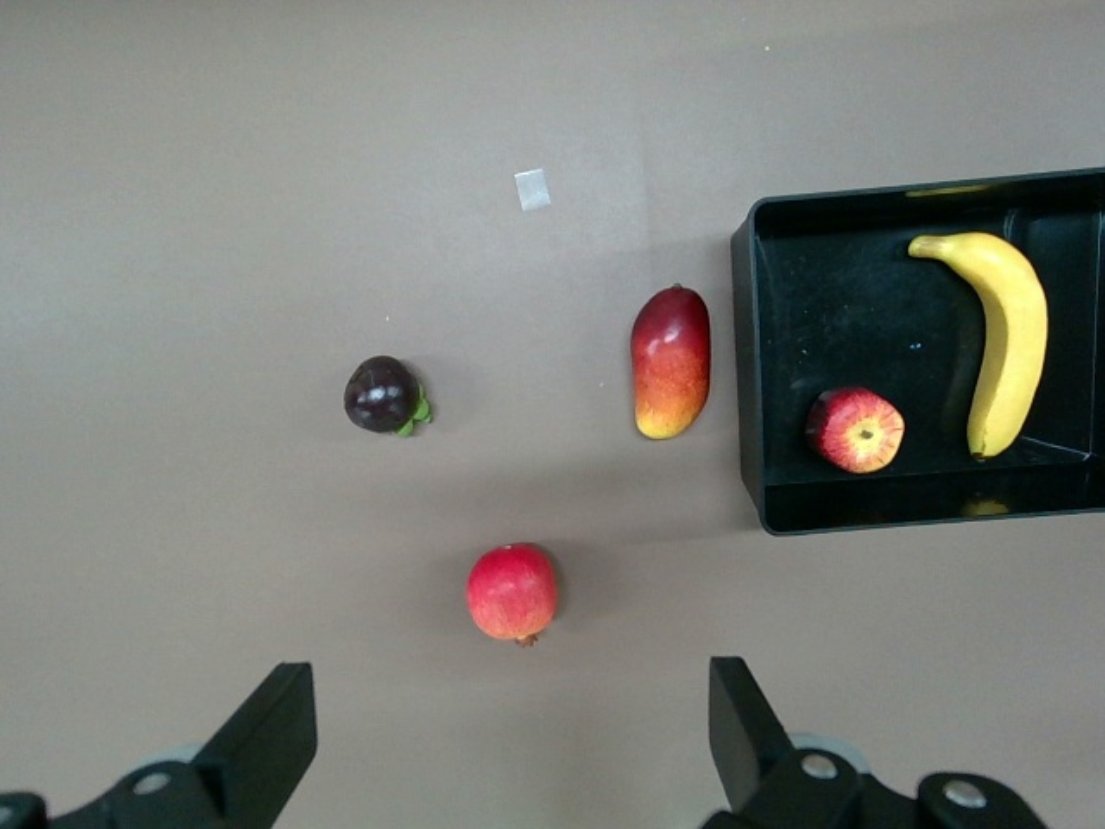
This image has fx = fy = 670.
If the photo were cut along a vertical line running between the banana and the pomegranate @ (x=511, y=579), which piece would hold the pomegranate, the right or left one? left
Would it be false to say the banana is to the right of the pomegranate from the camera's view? no
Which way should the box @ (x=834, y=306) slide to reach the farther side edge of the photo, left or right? left
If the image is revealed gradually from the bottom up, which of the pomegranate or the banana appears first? the pomegranate
